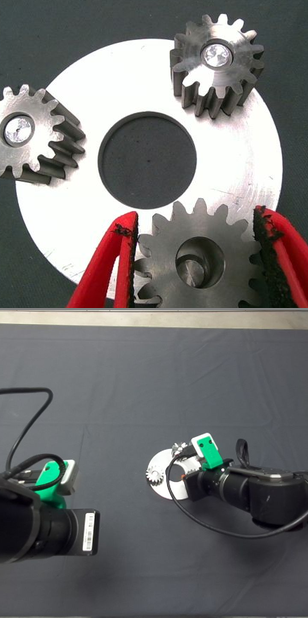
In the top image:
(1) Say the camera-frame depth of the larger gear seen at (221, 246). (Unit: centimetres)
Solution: Roughly 9.1 centimetres
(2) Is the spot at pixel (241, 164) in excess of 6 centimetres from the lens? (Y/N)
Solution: Y
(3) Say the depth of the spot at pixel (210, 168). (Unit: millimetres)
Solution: Roughly 135 millimetres
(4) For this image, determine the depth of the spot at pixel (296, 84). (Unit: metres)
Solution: Roughly 0.148 metres
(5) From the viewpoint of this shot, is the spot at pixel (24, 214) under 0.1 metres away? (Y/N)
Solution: N
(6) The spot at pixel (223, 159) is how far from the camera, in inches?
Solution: Roughly 5.3 inches
